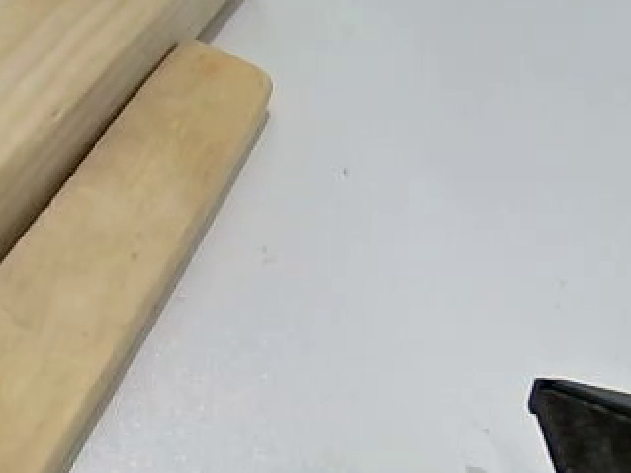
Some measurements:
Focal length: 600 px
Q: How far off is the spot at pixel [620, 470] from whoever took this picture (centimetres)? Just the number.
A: 7.8
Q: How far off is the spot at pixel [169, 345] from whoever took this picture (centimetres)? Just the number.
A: 11.8
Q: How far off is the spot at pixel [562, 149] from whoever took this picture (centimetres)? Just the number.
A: 18.8
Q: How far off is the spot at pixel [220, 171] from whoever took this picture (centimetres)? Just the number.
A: 13.3
